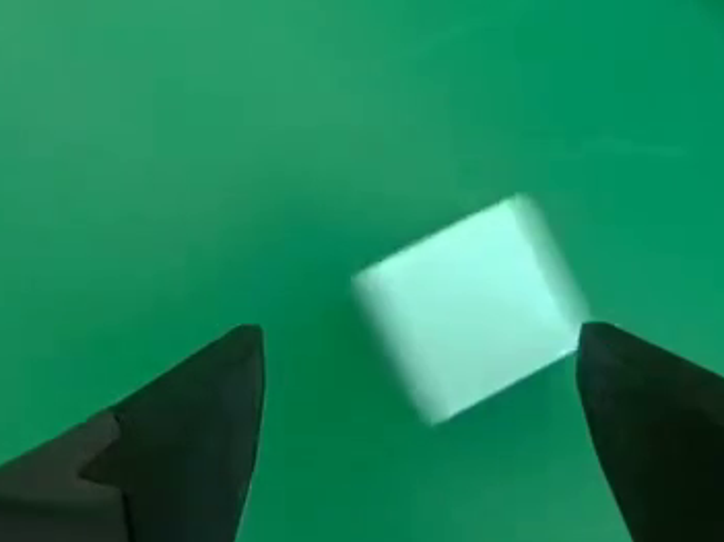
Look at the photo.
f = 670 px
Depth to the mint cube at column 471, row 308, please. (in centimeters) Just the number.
12
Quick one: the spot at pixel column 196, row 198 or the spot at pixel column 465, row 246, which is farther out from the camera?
spot at pixel column 196, row 198
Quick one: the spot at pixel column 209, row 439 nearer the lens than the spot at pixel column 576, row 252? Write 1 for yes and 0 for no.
1
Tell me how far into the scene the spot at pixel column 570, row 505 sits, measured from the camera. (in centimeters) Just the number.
15
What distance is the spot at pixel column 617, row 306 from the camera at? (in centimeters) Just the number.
15
